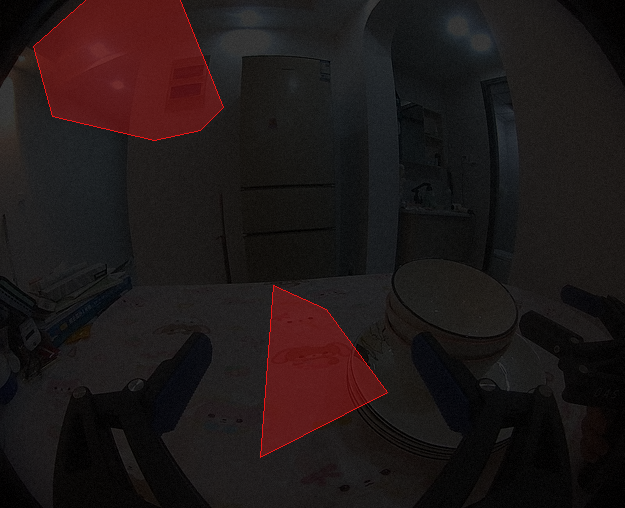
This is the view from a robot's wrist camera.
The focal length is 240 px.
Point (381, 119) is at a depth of 4.4 ft.
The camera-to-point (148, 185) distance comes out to 4.6 ft.
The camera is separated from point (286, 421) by 0.6 ft.
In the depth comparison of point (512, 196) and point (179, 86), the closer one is point (179, 86).
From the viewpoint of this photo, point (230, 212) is 4.9 ft away.
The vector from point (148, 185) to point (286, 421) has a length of 6.1 ft.
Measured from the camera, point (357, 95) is 4.5 ft away.
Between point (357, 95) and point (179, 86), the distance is 4.4 ft.
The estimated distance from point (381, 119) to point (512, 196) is 8.5 ft.
